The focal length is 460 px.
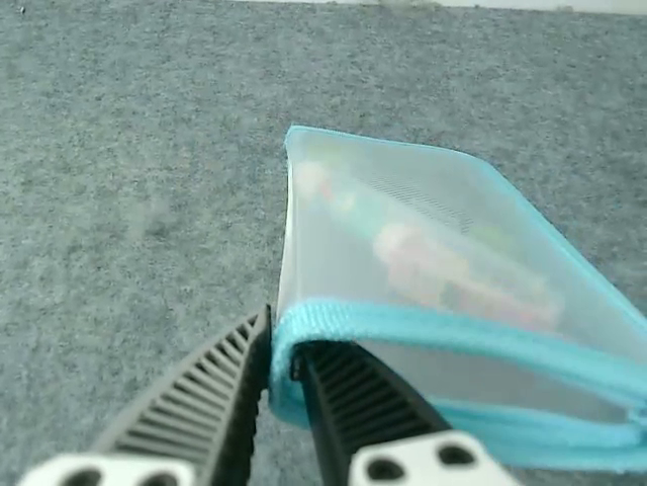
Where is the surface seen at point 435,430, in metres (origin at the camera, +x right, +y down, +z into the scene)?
(0.020, 0.032, 0.080)

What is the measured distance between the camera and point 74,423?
0.20 m

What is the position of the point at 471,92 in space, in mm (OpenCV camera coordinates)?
(92, -94, 280)

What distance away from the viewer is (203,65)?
297 mm

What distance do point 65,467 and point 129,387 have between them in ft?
0.49

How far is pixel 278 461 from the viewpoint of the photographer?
0.19 metres

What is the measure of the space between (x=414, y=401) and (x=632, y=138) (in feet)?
0.83

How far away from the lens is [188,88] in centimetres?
28.8

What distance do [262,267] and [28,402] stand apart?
0.12 meters

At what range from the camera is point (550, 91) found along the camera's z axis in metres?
0.28

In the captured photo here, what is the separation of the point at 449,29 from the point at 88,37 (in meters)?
0.24

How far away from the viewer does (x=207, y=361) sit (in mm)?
101

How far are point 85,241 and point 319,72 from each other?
0.17 meters

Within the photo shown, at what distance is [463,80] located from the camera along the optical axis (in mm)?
284

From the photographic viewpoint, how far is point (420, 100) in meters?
0.28

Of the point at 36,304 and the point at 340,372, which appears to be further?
the point at 36,304

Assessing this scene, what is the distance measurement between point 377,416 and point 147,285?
0.569ft

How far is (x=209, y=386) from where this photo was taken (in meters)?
0.09

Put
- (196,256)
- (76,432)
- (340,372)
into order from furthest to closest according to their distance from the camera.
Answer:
(196,256)
(76,432)
(340,372)

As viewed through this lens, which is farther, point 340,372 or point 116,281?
point 116,281

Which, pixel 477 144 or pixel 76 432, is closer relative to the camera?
pixel 76 432

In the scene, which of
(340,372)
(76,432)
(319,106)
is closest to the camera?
(340,372)

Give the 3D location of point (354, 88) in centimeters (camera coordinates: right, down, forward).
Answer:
(2.0, -9.8, 28.4)
